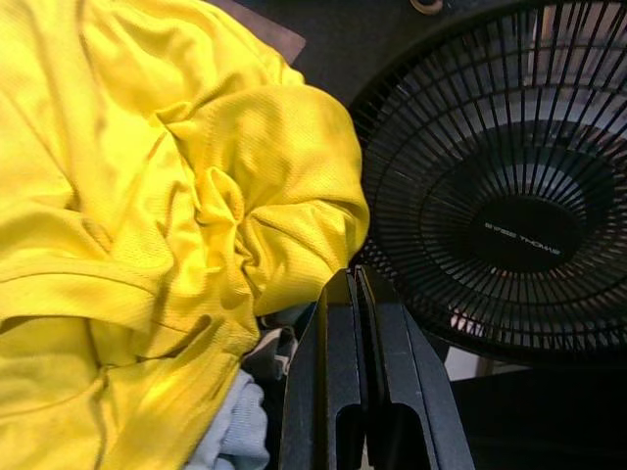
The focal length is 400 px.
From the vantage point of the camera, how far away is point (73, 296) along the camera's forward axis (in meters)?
0.13

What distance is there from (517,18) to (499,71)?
1.24 inches

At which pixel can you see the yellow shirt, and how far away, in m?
[148,215], 0.152 m

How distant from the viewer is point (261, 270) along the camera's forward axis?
15.9 cm

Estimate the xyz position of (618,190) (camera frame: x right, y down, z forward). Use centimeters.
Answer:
(20.5, -2.5, 26.5)

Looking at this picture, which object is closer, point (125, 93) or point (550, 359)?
point (125, 93)

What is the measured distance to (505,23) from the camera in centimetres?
22.1

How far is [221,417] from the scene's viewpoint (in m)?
0.14

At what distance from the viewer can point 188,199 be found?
16.6 cm

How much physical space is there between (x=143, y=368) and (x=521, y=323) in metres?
0.34

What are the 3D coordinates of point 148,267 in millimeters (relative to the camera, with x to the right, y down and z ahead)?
(-60, 14, 144)

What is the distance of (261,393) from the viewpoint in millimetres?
143

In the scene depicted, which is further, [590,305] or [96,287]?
[590,305]

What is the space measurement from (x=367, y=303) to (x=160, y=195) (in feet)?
0.35

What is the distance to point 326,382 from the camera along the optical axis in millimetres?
70

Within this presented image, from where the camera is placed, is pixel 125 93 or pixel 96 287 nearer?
pixel 96 287

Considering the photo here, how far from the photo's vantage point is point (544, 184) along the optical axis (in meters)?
0.28

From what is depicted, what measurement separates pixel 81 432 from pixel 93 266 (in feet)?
0.18
